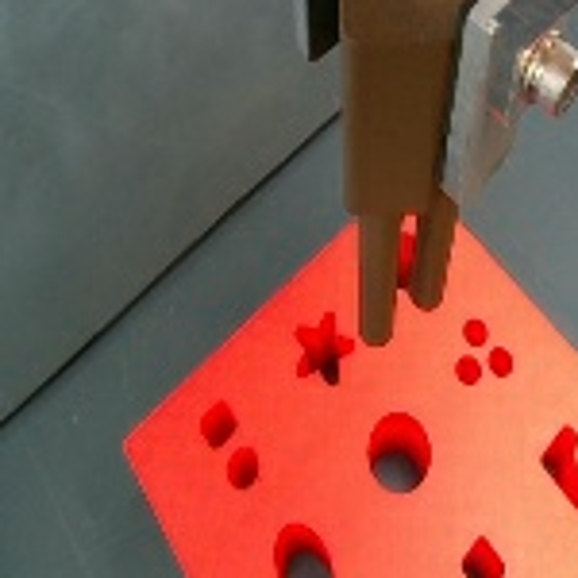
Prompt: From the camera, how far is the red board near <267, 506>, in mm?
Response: 338

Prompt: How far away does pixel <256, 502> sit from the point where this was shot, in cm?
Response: 34.0

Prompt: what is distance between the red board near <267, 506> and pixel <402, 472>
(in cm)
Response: 9.3

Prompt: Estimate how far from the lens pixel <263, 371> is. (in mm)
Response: 369

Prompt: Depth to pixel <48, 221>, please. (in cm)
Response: 40.6

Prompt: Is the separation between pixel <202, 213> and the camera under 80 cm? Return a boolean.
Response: True

